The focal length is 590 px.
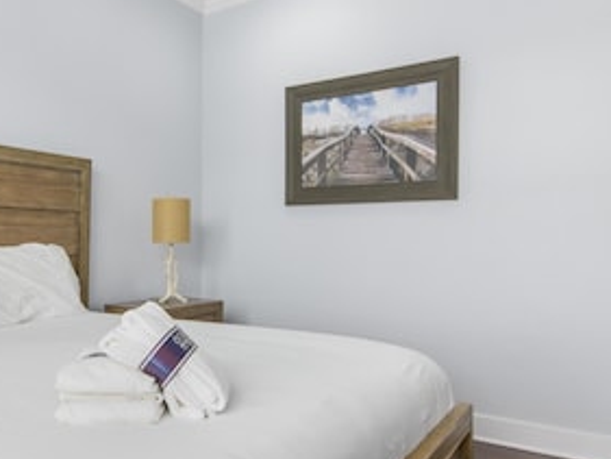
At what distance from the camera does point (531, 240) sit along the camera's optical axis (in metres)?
3.34

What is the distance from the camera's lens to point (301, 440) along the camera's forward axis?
120cm

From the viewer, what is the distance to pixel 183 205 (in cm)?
346

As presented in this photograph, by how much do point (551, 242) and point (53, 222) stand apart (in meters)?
2.54

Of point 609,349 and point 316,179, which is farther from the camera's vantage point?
point 316,179

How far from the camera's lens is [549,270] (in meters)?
3.30

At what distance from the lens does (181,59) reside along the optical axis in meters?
4.02

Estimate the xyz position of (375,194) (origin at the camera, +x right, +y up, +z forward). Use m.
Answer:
(0.36, 0.20, 3.68)

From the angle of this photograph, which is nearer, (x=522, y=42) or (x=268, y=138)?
(x=522, y=42)

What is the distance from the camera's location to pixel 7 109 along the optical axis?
2.71m

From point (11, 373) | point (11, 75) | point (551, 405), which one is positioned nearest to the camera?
point (11, 373)

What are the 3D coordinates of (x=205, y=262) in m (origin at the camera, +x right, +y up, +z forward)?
(-0.75, -0.24, 4.21)

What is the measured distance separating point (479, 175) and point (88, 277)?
2206mm

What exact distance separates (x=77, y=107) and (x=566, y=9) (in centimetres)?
255

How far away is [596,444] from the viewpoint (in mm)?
3182

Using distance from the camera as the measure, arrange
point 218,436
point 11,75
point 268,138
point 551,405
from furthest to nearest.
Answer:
point 268,138 > point 551,405 > point 11,75 > point 218,436

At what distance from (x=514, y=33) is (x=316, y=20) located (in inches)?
45.3

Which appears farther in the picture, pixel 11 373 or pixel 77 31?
pixel 77 31

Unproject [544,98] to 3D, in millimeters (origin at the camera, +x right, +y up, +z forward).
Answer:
(1144, 654, 3330)

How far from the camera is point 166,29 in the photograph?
3.86 m

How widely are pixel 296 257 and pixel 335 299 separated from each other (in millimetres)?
367

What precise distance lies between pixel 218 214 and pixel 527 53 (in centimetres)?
206

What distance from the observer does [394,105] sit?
3.64 metres
